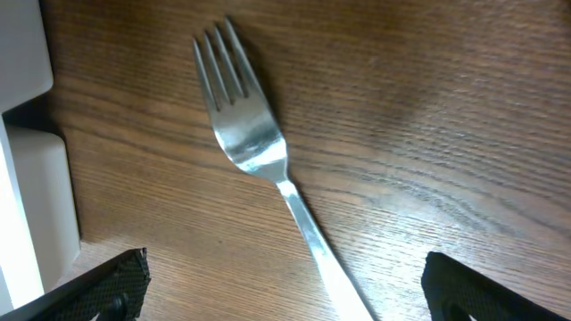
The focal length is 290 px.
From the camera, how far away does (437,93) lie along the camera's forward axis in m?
0.11

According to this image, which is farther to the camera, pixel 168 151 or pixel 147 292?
pixel 147 292

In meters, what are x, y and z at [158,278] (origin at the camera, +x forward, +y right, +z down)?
(0.184, -0.080, 0.076)

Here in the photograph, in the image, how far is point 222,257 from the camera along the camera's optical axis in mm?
166

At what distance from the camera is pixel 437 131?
4.64 inches

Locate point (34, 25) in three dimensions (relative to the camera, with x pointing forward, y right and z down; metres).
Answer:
(0.127, -0.110, -0.059)

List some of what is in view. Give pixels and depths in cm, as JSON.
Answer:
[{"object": "fork", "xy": [254, 143], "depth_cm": 12.5}]

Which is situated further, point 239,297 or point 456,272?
point 239,297

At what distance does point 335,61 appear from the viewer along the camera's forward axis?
116mm

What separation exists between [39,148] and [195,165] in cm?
7.3

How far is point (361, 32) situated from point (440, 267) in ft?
0.28

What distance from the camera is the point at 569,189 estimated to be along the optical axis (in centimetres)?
11.6

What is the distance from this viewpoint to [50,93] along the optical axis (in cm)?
14.9

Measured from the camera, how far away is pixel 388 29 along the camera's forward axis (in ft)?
0.35

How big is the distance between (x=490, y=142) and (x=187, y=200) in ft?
0.47

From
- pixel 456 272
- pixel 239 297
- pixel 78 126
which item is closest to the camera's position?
pixel 456 272

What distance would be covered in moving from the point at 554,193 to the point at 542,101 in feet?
0.13

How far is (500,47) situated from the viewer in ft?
0.34
